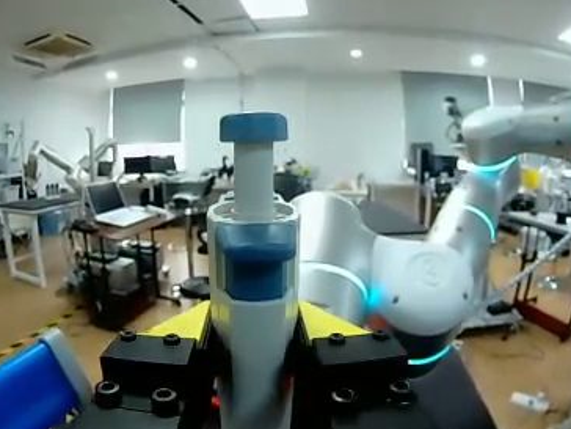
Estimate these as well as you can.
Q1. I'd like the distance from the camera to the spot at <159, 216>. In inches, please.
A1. 88.2 in

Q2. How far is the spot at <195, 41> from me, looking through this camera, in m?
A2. 3.550 m

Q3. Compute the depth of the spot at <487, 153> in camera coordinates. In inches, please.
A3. 18.9 in

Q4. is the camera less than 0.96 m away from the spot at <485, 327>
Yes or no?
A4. no

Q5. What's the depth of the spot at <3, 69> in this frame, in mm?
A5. 3169 mm

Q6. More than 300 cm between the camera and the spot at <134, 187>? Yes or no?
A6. yes

